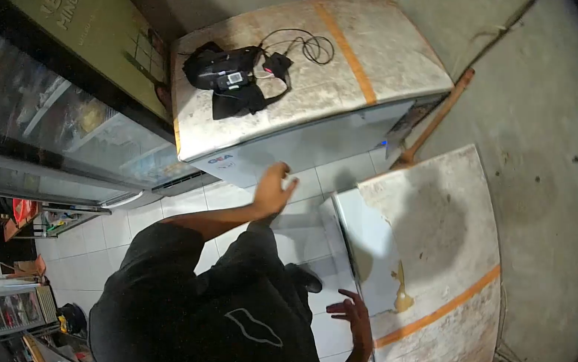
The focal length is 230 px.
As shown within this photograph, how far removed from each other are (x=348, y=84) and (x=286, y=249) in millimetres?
1088

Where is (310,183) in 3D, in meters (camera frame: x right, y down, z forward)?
(0.139, 0.013, 1.505)

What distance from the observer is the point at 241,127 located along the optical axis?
71.5 cm

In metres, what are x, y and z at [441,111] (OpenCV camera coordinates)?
(0.731, -0.333, 0.868)

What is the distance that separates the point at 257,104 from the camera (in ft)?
2.329

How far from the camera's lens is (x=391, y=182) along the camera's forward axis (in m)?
0.659

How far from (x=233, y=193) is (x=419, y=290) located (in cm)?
126.5

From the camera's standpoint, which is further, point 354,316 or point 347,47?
point 347,47

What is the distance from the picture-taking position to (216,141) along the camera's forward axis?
0.722 metres

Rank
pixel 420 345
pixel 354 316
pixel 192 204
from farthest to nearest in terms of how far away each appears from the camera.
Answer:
pixel 192 204 > pixel 420 345 > pixel 354 316

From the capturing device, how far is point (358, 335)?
0.430 metres

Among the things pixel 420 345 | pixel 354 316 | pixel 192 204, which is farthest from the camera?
pixel 192 204

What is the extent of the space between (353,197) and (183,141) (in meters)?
0.593

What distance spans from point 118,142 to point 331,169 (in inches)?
51.55

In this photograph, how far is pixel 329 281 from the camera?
1462mm

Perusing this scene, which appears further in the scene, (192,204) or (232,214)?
(192,204)

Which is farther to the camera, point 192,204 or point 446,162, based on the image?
point 192,204

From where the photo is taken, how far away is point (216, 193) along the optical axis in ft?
4.975

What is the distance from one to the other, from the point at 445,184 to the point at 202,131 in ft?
2.812

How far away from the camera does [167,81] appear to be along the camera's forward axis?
2.531 ft

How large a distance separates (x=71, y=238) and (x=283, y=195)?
8.873ft

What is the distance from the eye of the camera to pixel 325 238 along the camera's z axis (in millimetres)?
1478

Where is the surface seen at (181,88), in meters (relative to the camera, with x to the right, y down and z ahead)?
(-0.407, -0.356, 0.746)
